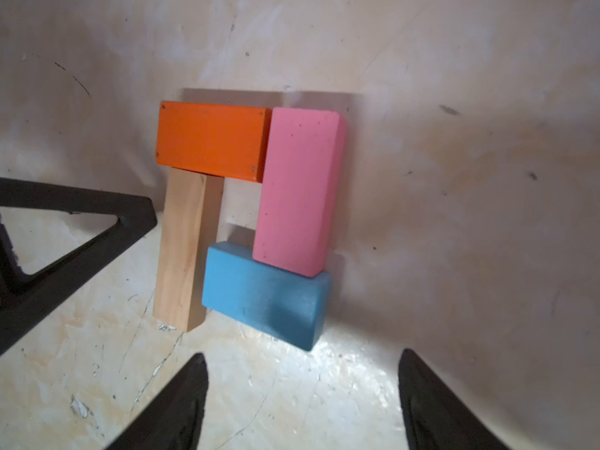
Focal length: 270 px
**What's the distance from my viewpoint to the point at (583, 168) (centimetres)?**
8.4 cm

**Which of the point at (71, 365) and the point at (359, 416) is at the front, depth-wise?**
the point at (359, 416)

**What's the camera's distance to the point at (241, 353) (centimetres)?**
14.0 cm

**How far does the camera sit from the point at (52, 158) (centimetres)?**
19.1 cm

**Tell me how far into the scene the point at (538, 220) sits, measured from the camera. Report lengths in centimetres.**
9.0 cm

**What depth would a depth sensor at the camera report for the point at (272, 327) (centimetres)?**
11.5 cm

